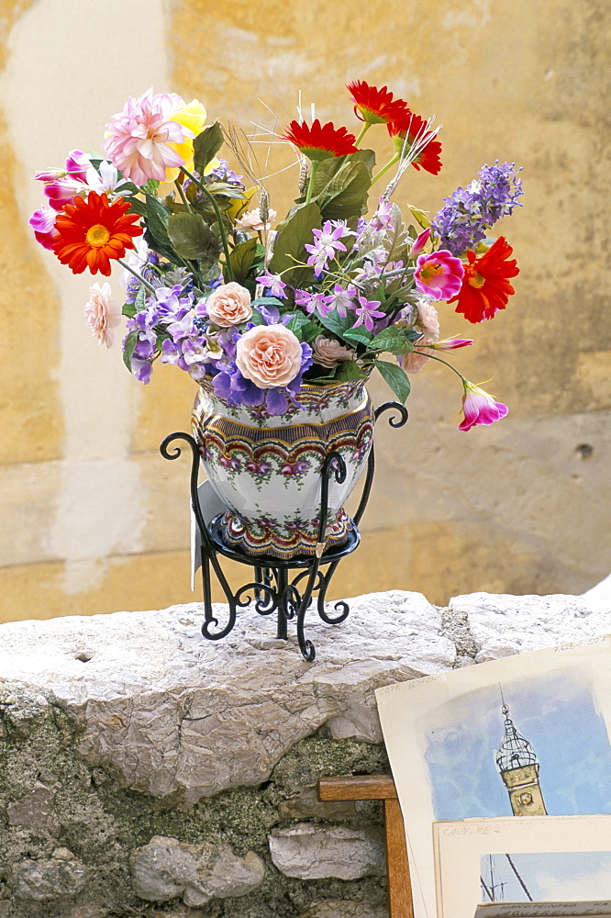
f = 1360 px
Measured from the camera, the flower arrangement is 1.55 metres away.
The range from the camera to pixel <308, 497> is 1.64 metres.
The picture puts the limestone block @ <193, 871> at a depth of 1.68 metres.
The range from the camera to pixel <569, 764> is 1.66 metres.
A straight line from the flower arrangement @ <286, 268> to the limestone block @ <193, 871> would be 0.75 metres long.
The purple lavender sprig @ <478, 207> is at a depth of 1.57 metres.
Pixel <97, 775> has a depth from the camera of 1.67 metres.
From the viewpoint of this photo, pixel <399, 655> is 1.74 metres away.
